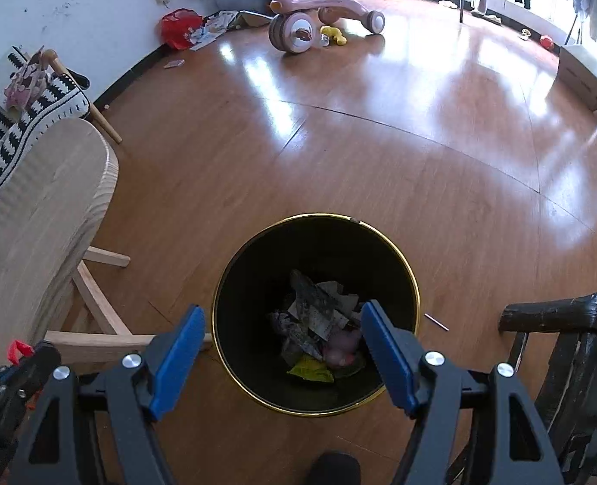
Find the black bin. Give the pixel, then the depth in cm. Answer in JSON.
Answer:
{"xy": [402, 260], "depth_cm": 28.8}

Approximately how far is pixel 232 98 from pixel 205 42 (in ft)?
3.489

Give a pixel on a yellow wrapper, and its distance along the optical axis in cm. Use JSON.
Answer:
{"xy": [311, 370], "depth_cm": 40.2}

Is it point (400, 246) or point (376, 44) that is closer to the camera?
point (400, 246)

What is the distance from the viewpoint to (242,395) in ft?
1.555

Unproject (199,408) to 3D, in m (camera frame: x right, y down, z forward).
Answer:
(-0.215, 0.369, 0.470)

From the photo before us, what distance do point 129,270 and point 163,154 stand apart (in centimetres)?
46.6

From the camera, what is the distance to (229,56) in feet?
3.874

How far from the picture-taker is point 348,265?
409 millimetres

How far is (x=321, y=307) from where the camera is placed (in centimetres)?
45.9

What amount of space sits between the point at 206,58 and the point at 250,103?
30.65 inches

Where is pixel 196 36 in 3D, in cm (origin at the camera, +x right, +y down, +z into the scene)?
(-75.0, -156.2, 143.0)

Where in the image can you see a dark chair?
[576,338]

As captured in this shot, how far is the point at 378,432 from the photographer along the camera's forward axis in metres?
0.398

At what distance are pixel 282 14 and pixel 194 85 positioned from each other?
1.849 ft

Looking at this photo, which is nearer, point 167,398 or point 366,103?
point 167,398

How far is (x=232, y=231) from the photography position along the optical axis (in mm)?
655

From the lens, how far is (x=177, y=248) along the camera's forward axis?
0.664 m

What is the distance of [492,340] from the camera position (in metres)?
0.427

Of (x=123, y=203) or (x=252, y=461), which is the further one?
(x=123, y=203)
